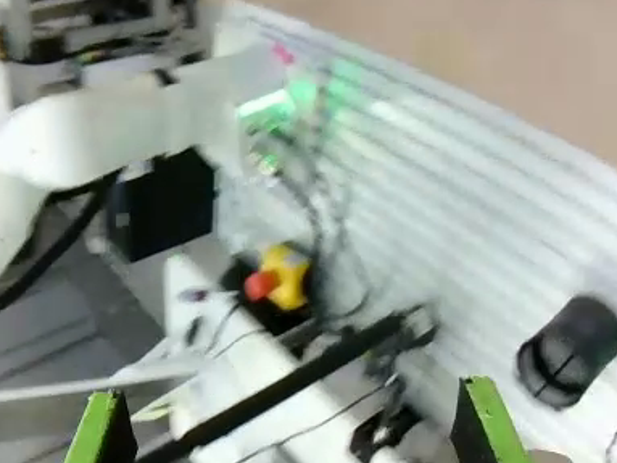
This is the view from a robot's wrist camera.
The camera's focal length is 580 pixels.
### What is the distance between the camera and pixel column 79, row 23? (in meters) Reply in plain English.
The distance between the lens and pixel column 79, row 23 is 2.16 meters.

### What is the depth value of pixel column 168, row 239? (in meters) Reply in plain English.
Seen from the camera, pixel column 168, row 239 lies at a depth of 2.44 meters.

### What is the distance between pixel column 144, row 197 and pixel column 189, row 102, measured point to point? (in meters) Reply in plain English.
The straight-line distance between pixel column 144, row 197 and pixel column 189, row 102 is 1.58 meters.

### Camera-wise, pixel column 144, row 197 or pixel column 524, row 399, which is closer? Reply in plain English.
When pixel column 144, row 197 and pixel column 524, row 399 are compared by distance to the camera, the closer is pixel column 524, row 399.

### What's the 3D distance pixel column 451, row 50 to pixel column 168, row 239? (in meters) Reply in plain English.
The straight-line distance between pixel column 451, row 50 and pixel column 168, row 239 is 2.12 meters.

### Farther one, pixel column 451, row 50 or pixel column 37, row 71? Reply in plain English.
Of the two, pixel column 451, row 50 and pixel column 37, row 71, the farther is pixel column 37, row 71.

### From pixel column 37, row 71, how far is pixel column 79, row 23? (in meters) Reply in plain English.
The vector from pixel column 37, row 71 to pixel column 79, row 23 has a length of 0.26 meters.

### is pixel column 189, row 102 closer than 1 meter to the camera
Yes.

